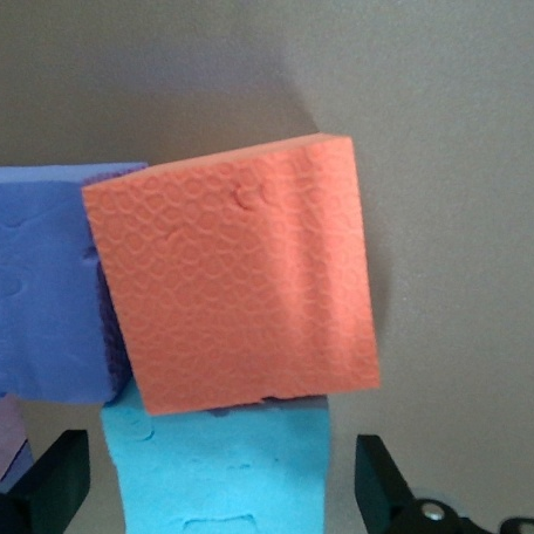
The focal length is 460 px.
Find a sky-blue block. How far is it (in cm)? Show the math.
Pixel: (223, 485)
Opposite edges: (118, 471), (326, 471)
Size in pixels = 326 - 118 = 208 px
Physical size ≈ 5.6 cm
Distance from the camera = focal length × physical size / size in pixels = 460 × 5.6 / 208 = 12.4 cm
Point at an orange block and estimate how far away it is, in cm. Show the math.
Pixel: (231, 251)
Opposite edges: (112, 291), (365, 258)
Size in pixels = √((365 - 112)² + (291 - 258)²) = 255 px
Physical size ≈ 5.8 cm
Distance from the camera = focal length × physical size / size in pixels = 460 × 5.8 / 255 = 10.5 cm
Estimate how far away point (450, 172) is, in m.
0.150
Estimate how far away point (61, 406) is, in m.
0.189
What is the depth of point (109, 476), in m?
0.198
